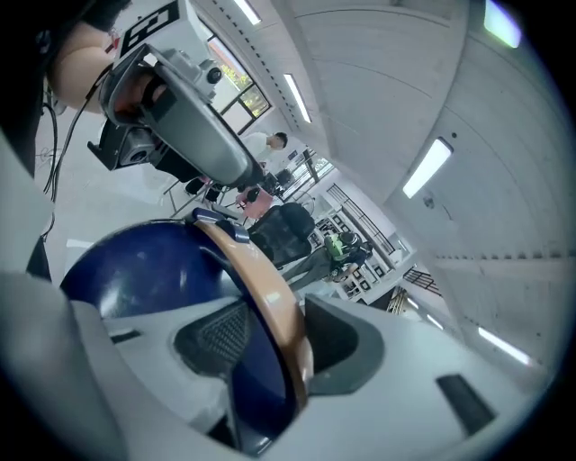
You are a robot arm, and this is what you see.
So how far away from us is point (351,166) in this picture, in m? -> Looks like 3.037 metres.
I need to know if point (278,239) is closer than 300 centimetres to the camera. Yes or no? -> yes
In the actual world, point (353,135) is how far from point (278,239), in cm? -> Somewhere around 255.5 centimetres.
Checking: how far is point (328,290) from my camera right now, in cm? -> Close to 206.4 centimetres.
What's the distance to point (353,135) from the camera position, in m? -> 2.112 metres or so.
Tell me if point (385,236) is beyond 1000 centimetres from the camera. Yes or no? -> no
